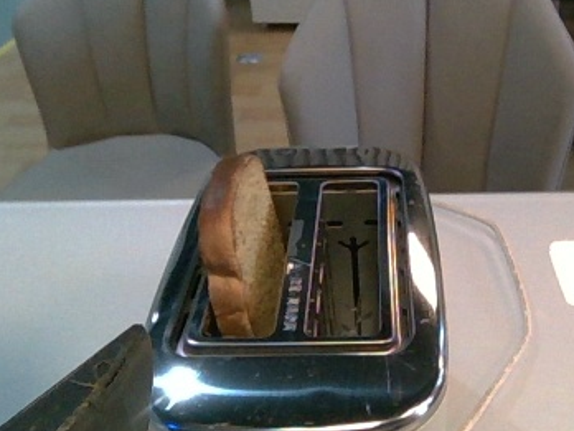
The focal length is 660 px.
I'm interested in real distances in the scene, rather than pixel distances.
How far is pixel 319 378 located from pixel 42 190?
122.3cm

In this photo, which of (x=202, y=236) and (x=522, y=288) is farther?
(x=522, y=288)

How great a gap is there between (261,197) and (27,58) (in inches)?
48.01

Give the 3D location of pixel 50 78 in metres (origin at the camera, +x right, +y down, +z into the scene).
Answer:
(-0.508, -0.297, 1.485)

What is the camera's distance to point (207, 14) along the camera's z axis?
136.1 centimetres

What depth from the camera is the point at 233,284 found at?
1.128 ft

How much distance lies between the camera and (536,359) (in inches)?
20.99

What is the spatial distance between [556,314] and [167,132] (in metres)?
1.166

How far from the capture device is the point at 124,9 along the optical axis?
1431 mm

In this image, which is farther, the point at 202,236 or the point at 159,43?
the point at 159,43

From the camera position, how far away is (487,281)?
2.032 feet

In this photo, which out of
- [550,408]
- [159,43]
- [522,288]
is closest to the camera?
[550,408]

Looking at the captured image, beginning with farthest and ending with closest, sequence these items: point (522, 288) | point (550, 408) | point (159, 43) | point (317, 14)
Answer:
point (159, 43), point (317, 14), point (522, 288), point (550, 408)

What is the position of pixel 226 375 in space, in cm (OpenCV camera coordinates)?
(-2.6, 7.2, 30.2)

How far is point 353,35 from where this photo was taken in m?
1.087

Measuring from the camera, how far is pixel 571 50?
983 millimetres

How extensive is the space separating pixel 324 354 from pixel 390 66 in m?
0.877

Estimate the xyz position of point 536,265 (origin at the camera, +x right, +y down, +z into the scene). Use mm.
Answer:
(249, 50, 632)

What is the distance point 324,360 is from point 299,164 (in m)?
0.178

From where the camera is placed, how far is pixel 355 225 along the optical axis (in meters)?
0.449

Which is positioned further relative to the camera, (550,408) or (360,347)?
(550,408)

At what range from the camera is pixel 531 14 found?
3.304 feet

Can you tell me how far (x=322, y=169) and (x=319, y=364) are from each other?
0.565ft
